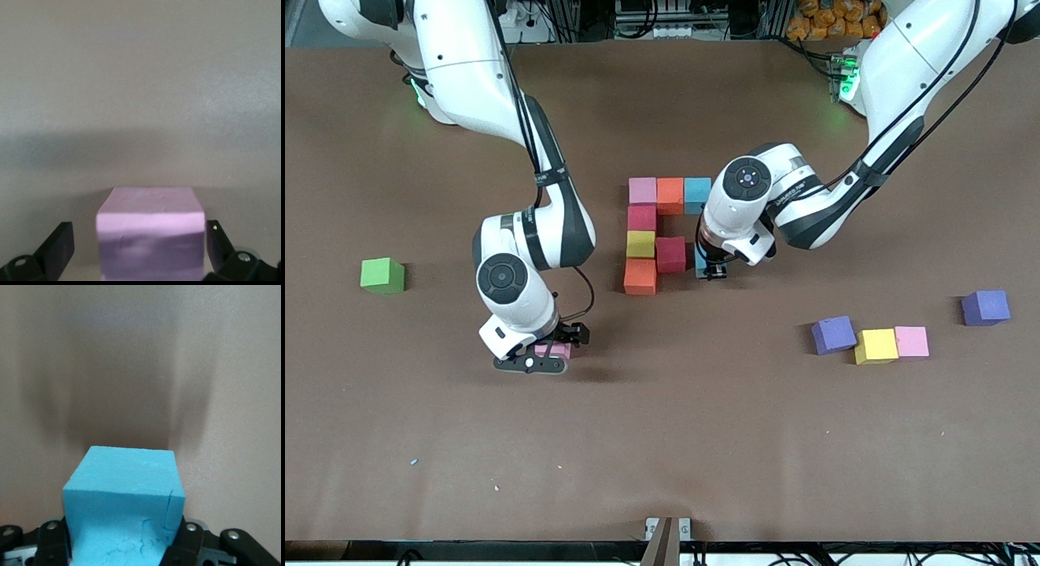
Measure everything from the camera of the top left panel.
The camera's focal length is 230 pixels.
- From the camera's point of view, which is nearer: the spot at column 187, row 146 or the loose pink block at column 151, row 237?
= loose pink block at column 151, row 237
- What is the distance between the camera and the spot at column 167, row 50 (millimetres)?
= 179
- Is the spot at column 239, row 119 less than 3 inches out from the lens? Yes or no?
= No.
